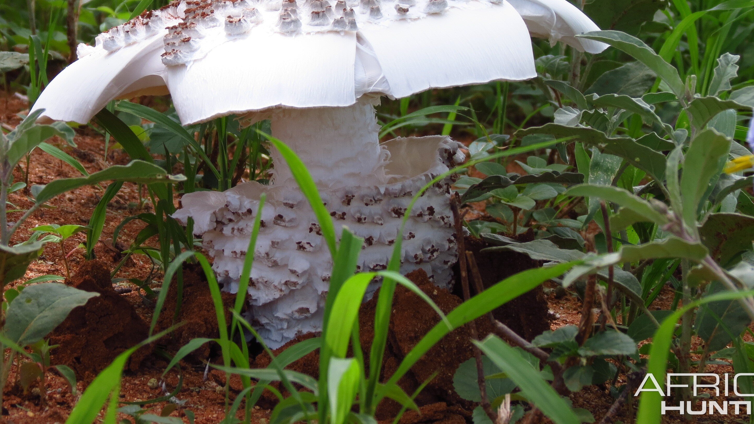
How long is the white mushroom stem at (348, 201) in actual size?
around 0.10 m
